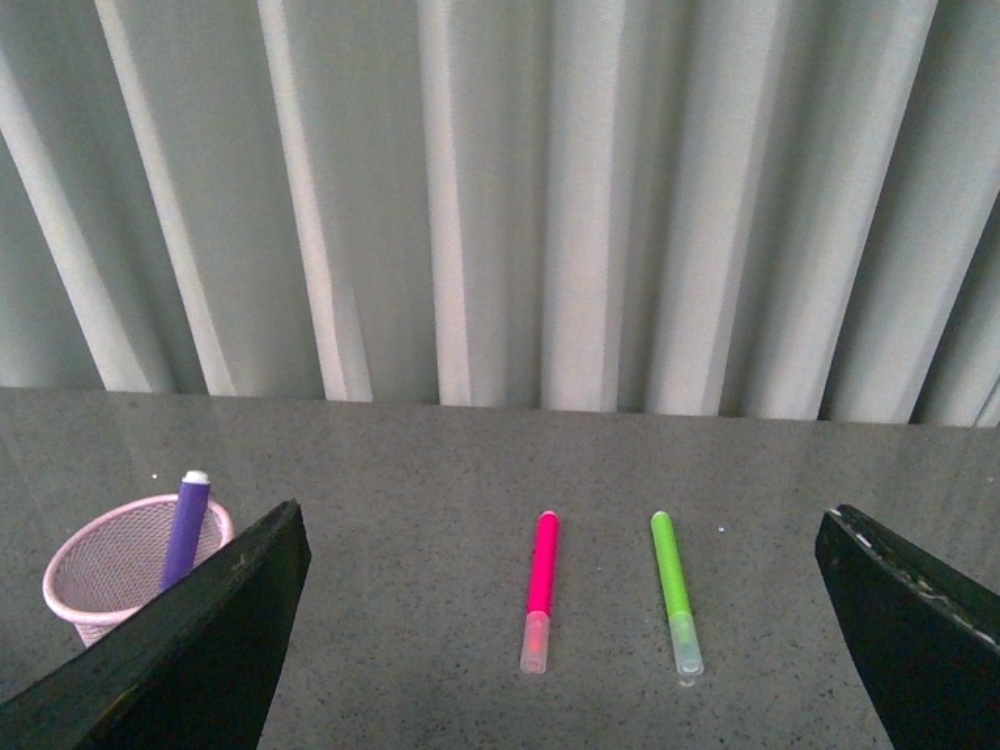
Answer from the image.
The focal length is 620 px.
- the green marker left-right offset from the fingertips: Right by 106 mm
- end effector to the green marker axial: 214 mm
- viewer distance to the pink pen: 417 mm
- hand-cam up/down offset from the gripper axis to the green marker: Down by 259 mm
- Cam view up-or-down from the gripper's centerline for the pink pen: Down
